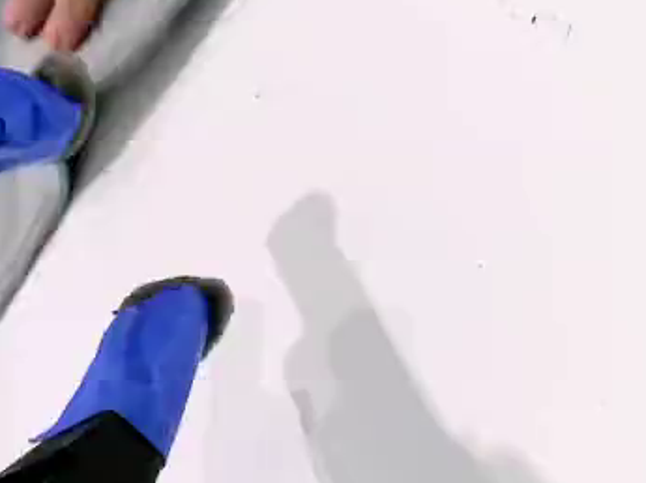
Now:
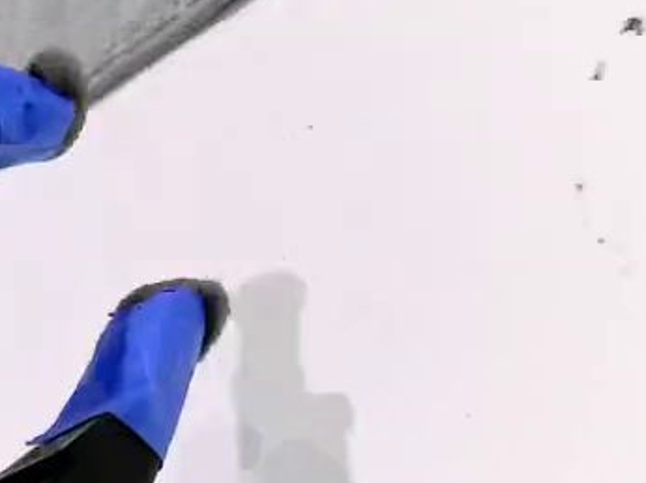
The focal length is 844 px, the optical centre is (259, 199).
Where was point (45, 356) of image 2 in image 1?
hidden
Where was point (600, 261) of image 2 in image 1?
[554, 61]
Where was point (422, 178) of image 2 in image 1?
[372, 87]
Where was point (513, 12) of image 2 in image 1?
out of view
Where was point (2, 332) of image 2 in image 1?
hidden
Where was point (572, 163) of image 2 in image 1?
out of view
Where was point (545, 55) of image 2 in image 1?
out of view
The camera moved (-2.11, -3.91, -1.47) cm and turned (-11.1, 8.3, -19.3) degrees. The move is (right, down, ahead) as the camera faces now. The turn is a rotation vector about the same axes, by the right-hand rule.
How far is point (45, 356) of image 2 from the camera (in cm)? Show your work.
Match in image 1: hidden, so can't triangulate
Depth by eye ≈ 21.9 cm
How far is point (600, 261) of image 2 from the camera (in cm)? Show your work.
Match in image 1: (554, 61)
Lens distortion: small
Without the rotation = (554, 61) rotated by (11.1, -8.3, 19.3) degrees = (489, -14)
Shift in y = -14 - 261 = -275 px
Pixels from centre = -14 - 199 = -213 px
Depth = (focal length · move down - pixels from centre · move ahead) / shift = (844 · (-3.91) - (-213) · (-1.47)) / (-275) = (-3300.04 - 313.11) / (-275) = -3613.15 / (-275) = 13.1 cm
